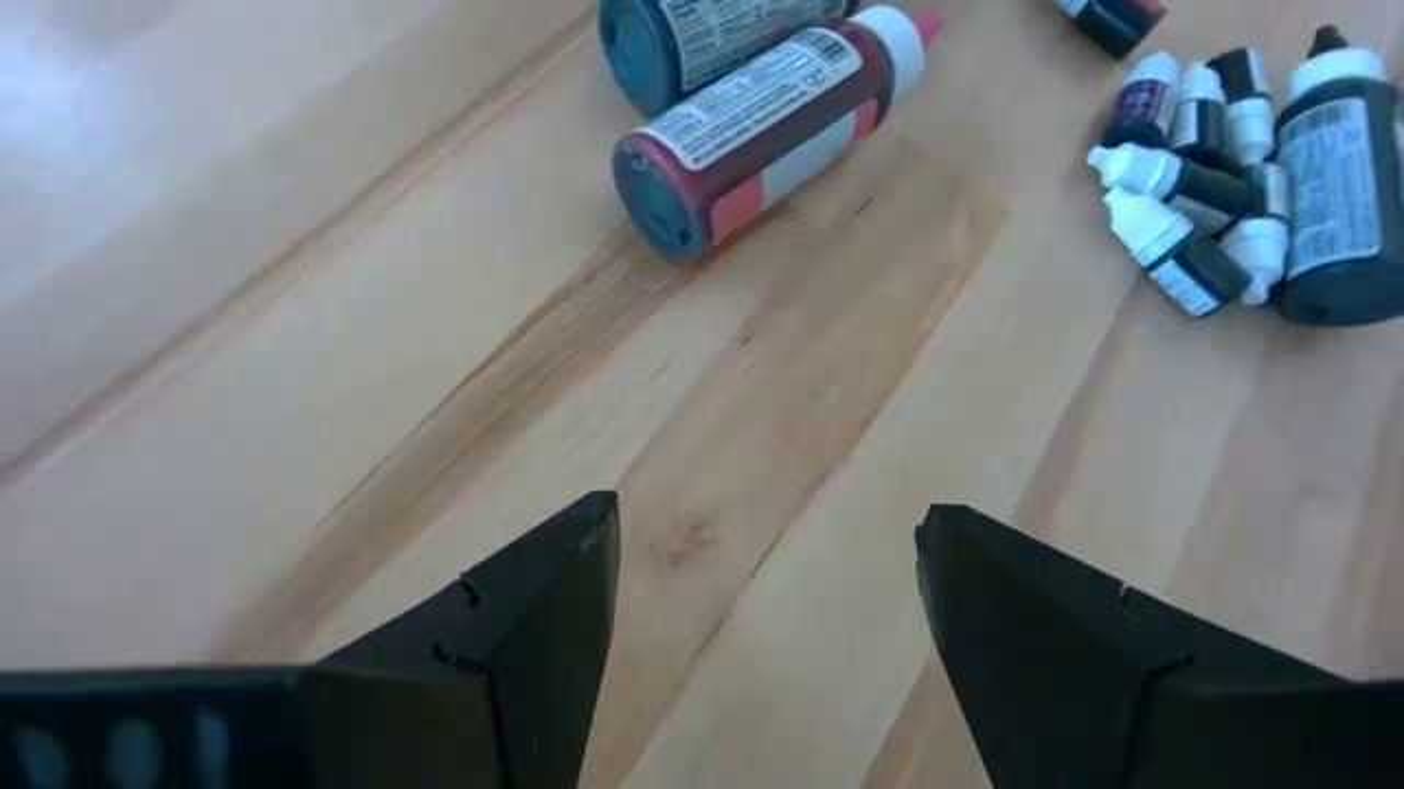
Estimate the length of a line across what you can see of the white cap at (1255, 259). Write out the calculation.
Physical size ≈ 2.7 cm
Endpoints: (1255, 220), (1255, 305)
Size in the image = 305 - 220 = 85 px
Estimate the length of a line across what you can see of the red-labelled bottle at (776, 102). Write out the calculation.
Physical size ≈ 3.2 cm
Endpoints: (752, 62), (817, 171)
Size in the image = sqrt((817 - 752)^2 + (171 - 62)^2) = 127 px
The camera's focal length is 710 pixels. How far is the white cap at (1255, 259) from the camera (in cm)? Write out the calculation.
Distance from the camera = focal length * physical size / size in the image = 710 * 2.7 / 85 = 22.6 cm
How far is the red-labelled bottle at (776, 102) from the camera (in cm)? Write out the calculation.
Distance from the camera = focal length * physical size / size in the image = 710 * 3.2 / 127 = 17.9 cm
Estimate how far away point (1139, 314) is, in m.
0.219
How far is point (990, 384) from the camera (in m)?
0.200
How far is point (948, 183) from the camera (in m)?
0.222
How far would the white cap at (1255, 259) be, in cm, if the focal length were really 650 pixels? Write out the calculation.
Distance from the camera = focal length * physical size / size in the image = 650 * 2.7 / 85 = 20.6 cm
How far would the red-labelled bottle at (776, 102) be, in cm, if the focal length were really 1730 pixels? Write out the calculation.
Distance from the camera = focal length * physical size / size in the image = 1730 * 3.2 / 127 = 43.6 cm
